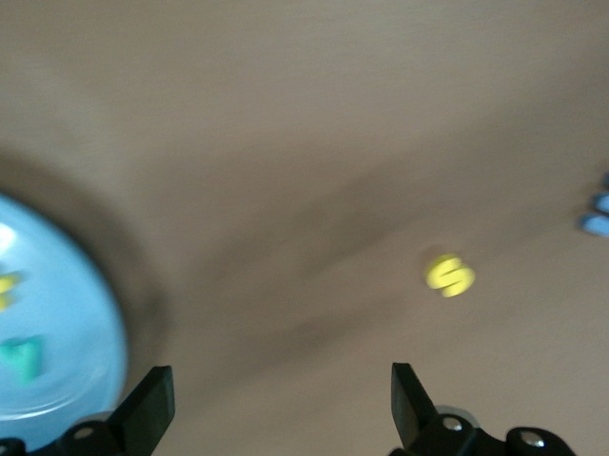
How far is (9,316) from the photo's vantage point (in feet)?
0.73

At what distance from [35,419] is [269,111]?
256mm

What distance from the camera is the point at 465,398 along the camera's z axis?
263 mm

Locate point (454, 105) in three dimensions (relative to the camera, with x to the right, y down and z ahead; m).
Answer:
(0.076, -0.066, 0.190)

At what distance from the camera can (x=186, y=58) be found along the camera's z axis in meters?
0.18

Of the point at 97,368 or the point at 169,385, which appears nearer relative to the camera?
the point at 169,385

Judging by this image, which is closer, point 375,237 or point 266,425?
point 375,237

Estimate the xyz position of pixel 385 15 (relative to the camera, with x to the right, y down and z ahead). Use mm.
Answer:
(37, -104, 175)

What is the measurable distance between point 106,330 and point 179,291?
48 mm

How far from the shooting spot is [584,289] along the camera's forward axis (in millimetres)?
233

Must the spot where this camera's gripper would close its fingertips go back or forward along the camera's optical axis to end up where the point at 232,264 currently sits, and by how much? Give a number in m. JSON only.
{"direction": "forward", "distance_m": 0.056}

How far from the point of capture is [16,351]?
22.8 cm

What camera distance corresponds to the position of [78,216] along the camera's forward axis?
0.21 m

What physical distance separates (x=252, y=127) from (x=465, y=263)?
14.9 cm

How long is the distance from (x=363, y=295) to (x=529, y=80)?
0.15 meters

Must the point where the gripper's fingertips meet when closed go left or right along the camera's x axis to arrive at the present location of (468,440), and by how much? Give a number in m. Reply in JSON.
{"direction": "right", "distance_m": 0.053}

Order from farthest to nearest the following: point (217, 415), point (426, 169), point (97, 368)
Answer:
point (217, 415), point (97, 368), point (426, 169)

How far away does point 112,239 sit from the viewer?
0.21m

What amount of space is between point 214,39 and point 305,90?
50 mm

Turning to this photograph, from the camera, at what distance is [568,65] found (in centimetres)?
18.5

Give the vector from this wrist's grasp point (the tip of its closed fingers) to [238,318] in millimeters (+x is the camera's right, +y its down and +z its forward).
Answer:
(-34, -7, 70)

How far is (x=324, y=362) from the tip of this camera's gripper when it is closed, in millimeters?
90

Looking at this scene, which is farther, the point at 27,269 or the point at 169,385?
the point at 27,269

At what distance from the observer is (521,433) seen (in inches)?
3.85

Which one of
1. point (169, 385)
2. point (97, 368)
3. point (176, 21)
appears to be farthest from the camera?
point (97, 368)

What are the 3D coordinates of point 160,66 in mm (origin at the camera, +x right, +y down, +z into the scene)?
(-73, -82, 181)

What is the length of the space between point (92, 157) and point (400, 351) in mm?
220
